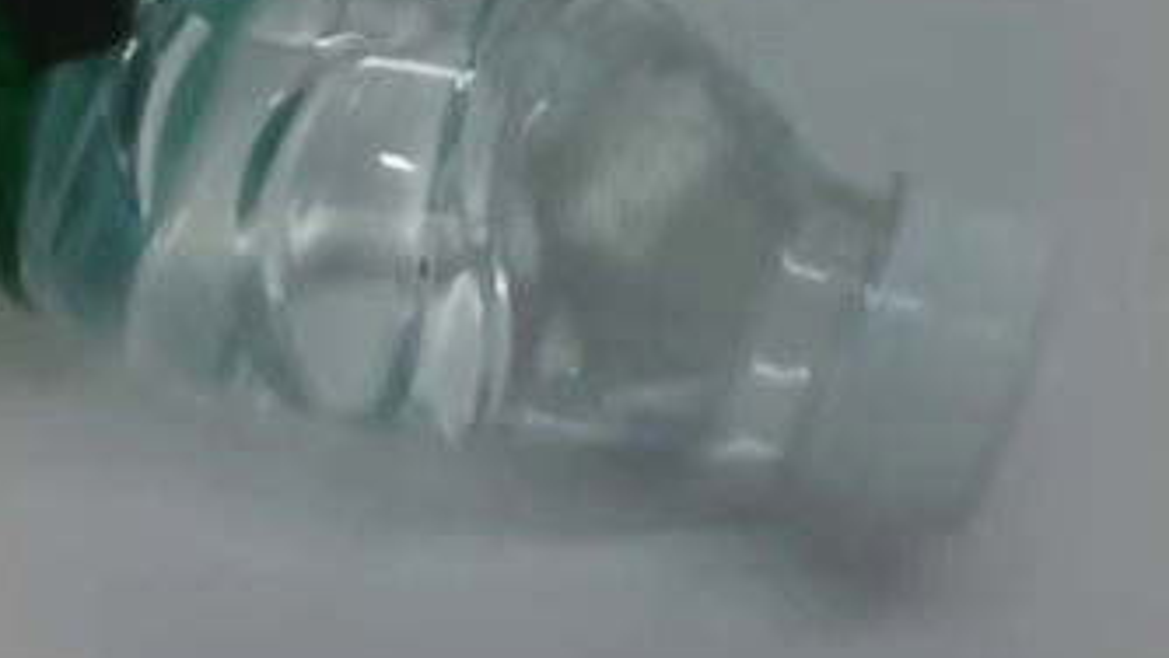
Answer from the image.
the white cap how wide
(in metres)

approximately 0.017m

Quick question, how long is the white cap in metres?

approximately 0.033m

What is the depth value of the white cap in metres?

approximately 0.201m

